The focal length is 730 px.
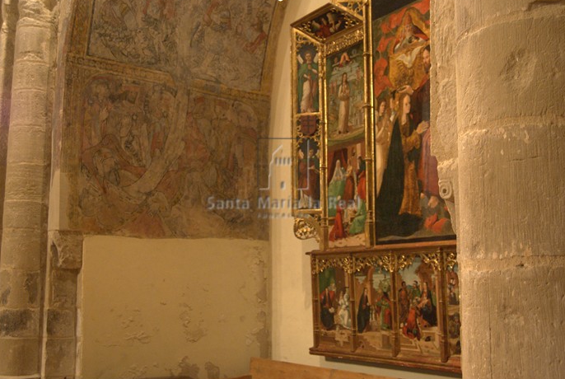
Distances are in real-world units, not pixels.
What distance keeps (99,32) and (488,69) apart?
657 cm

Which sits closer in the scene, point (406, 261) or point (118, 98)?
point (406, 261)

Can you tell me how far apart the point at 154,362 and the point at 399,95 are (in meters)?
3.96

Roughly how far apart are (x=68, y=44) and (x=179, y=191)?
6.66 ft

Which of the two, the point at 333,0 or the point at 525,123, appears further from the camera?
the point at 333,0

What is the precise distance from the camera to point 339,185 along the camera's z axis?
24.6 ft

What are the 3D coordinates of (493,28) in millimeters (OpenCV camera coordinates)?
(641, -489, 2217)

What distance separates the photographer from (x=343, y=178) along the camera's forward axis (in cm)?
745

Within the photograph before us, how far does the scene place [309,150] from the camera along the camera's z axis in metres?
7.83

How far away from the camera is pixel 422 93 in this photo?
256 inches

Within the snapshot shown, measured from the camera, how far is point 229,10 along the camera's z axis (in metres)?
8.83

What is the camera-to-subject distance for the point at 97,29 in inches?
317

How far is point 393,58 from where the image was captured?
6.85 m

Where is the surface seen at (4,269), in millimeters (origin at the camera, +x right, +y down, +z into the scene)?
(-2909, 840, 7676)

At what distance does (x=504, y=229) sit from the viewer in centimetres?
213

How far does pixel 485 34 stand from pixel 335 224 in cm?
527

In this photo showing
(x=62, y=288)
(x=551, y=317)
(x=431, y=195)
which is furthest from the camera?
(x=62, y=288)

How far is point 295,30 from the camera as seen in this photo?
25.8ft

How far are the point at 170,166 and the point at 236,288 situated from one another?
1.67m

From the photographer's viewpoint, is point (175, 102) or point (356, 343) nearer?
point (356, 343)

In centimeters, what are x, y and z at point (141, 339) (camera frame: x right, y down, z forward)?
(-155, 165, 804)

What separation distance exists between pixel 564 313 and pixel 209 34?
7347 mm

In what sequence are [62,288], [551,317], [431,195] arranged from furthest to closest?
[62,288] > [431,195] > [551,317]
